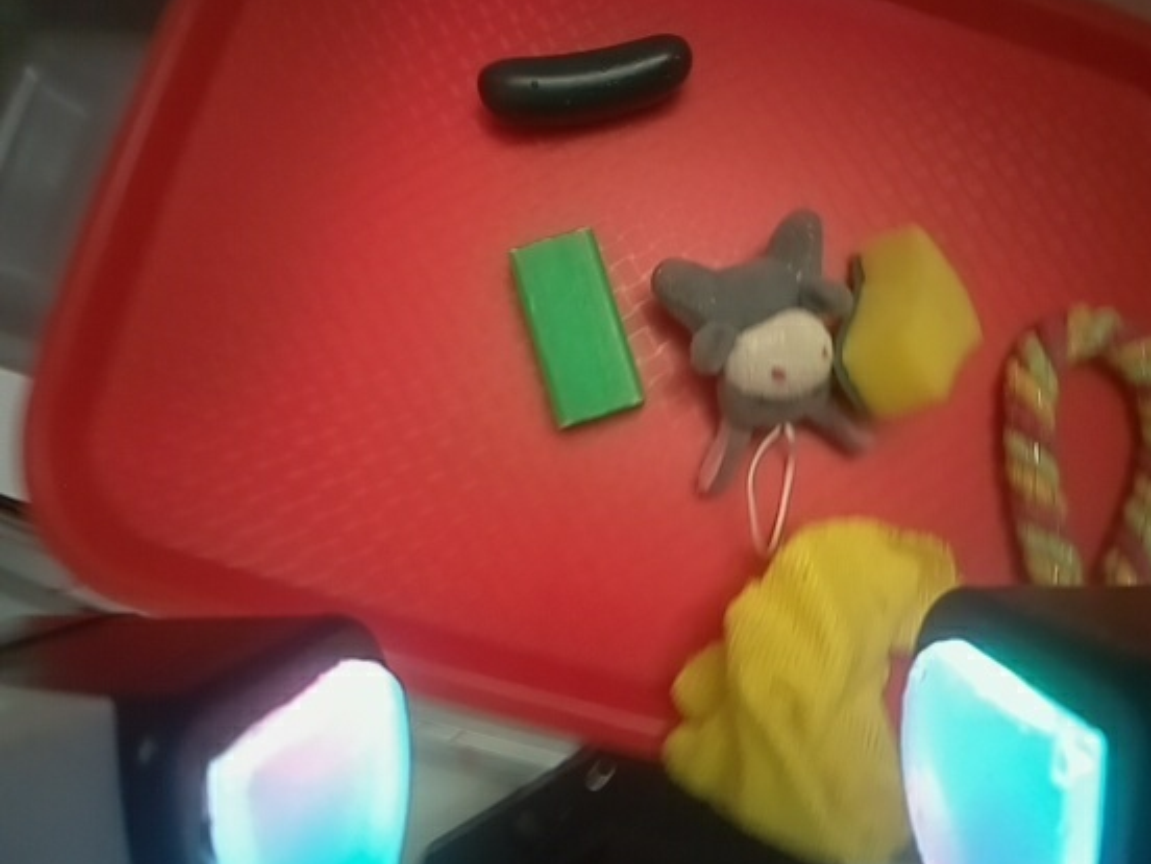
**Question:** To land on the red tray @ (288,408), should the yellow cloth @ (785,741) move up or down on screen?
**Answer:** Up

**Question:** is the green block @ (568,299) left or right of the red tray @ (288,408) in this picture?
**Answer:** Right

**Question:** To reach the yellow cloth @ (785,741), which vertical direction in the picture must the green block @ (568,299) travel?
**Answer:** Down

